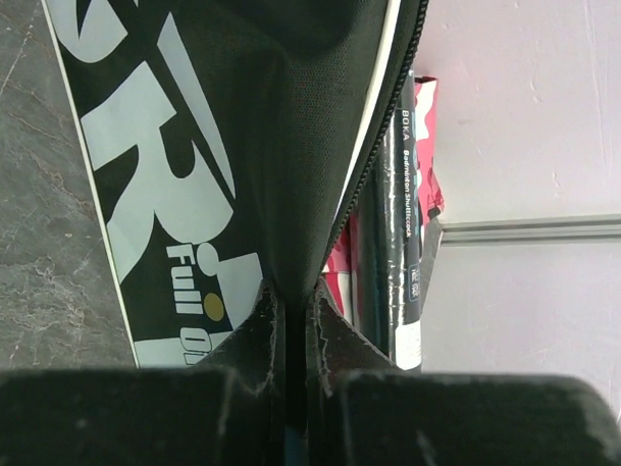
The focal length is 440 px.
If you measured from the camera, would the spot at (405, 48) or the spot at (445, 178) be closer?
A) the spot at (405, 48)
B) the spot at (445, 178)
A
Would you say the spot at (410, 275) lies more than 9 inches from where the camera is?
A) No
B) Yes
B
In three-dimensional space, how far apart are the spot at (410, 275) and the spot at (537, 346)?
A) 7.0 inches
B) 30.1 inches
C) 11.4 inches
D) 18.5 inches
C
